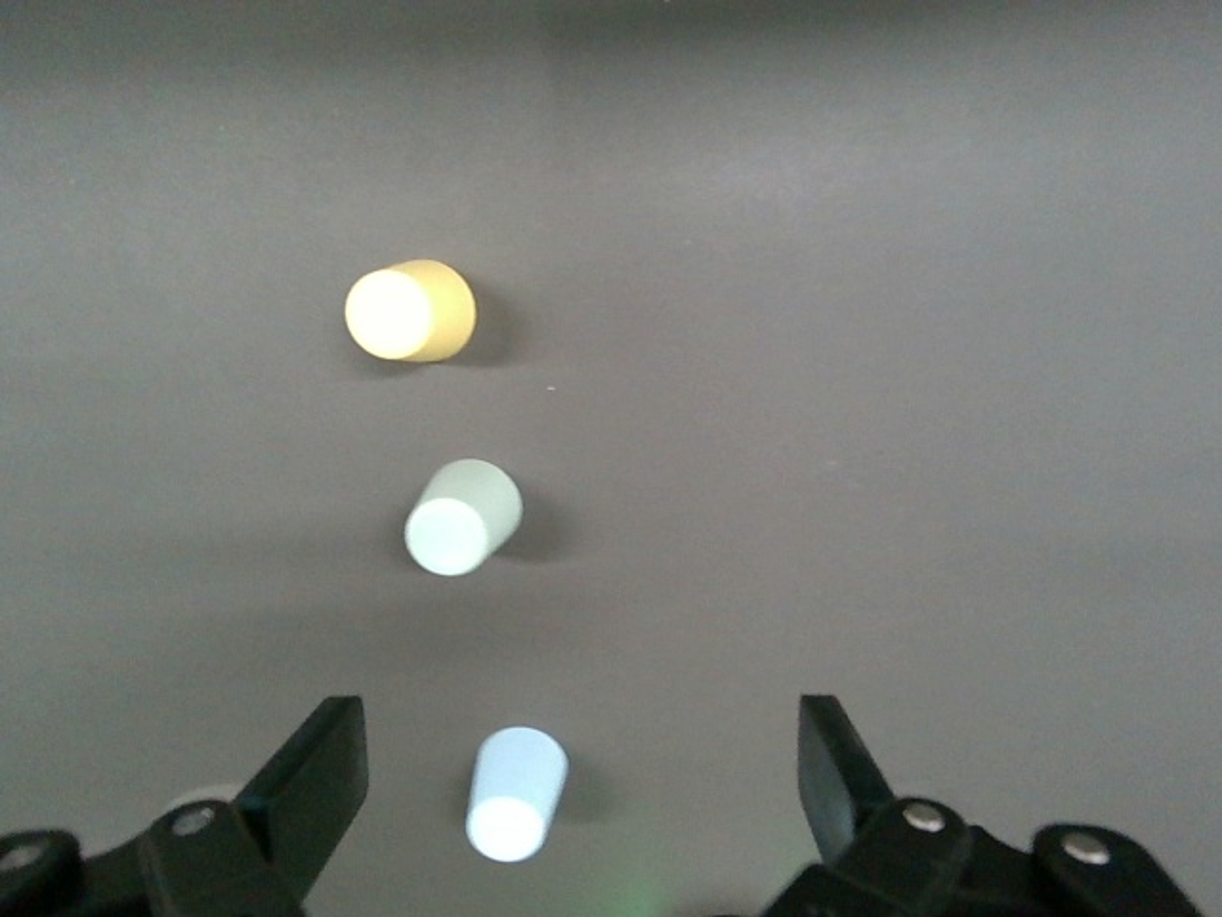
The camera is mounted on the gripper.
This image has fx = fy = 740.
<question>Determine the length of the blue tumbler seen at (514, 795). (in centimeters) Spell it out.</question>
<answer>eleven centimetres</answer>
<question>What is the true 3D distance from the green tumbler seen at (463, 520) to the blue tumbler seen at (514, 795)? (in centimeters) Spell it out.</question>
<answer>twenty-two centimetres</answer>
<question>What does the blue tumbler seen at (514, 795) measure across? (in centimeters) Spell it out.</question>
<answer>seven centimetres</answer>
<question>Please identify which of the blue tumbler seen at (514, 795) and the yellow tumbler seen at (407, 312) is nearest the camera.</question>
<answer>the yellow tumbler</answer>
<question>For this image, determine the depth of the green tumbler seen at (463, 520). (in centimeters) Spell it out.</question>
<answer>fifty centimetres</answer>
